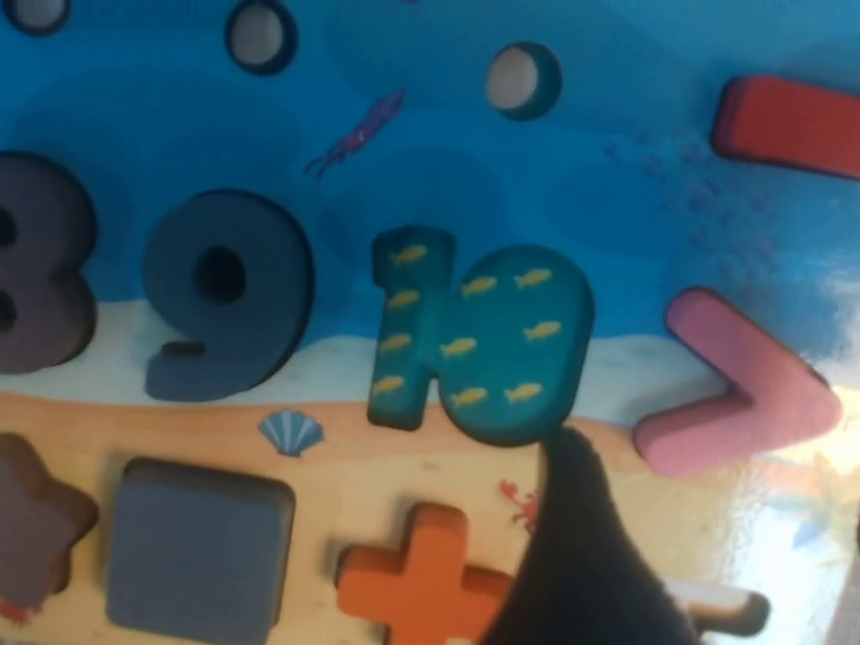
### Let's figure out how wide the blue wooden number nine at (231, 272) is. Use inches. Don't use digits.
one inch

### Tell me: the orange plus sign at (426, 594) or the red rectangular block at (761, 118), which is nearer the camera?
the red rectangular block

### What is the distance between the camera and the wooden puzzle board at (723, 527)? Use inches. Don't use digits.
six inches

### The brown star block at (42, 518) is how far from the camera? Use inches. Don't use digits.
six inches

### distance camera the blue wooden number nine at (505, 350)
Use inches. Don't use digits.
six inches

